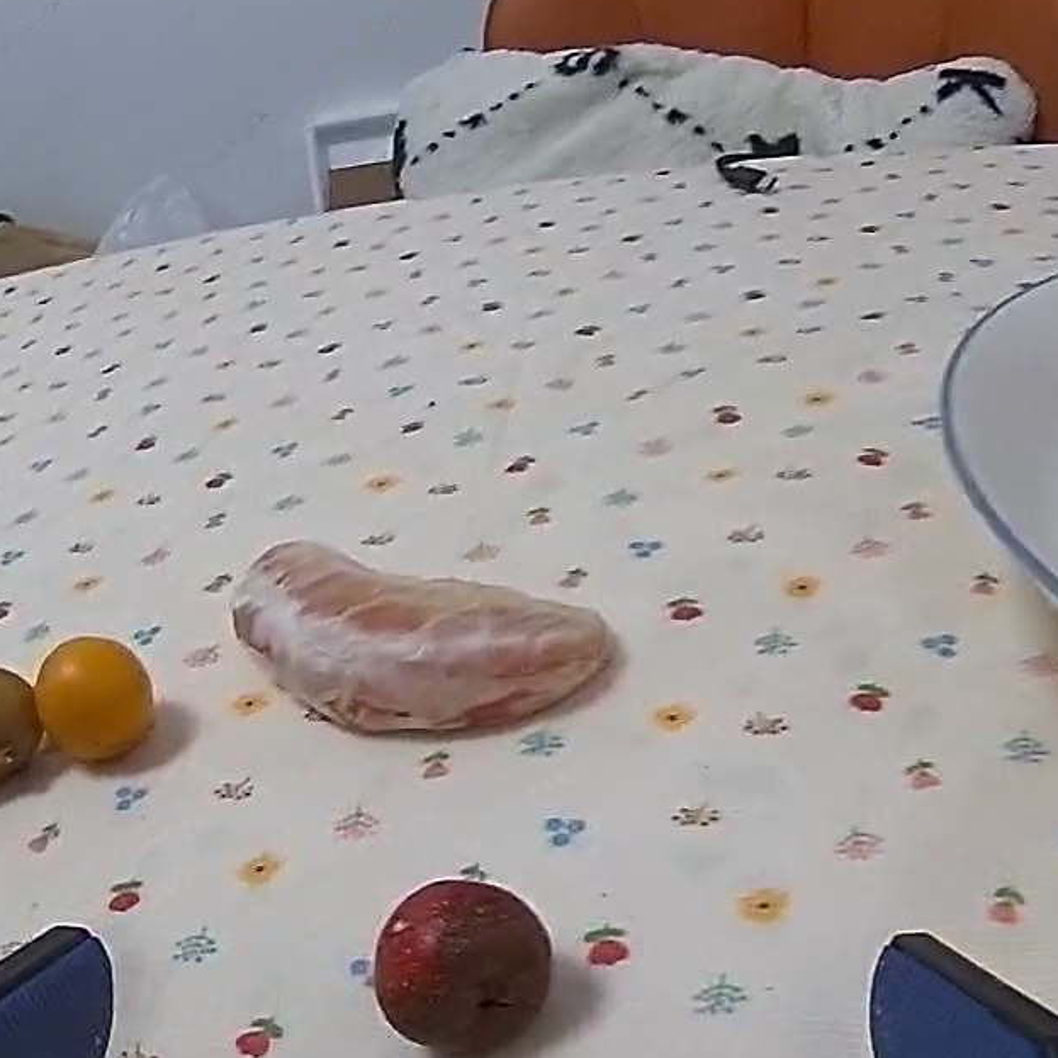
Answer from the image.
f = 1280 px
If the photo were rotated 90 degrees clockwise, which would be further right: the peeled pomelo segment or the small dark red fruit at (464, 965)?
The peeled pomelo segment

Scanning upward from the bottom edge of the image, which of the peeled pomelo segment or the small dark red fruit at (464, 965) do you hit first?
The small dark red fruit

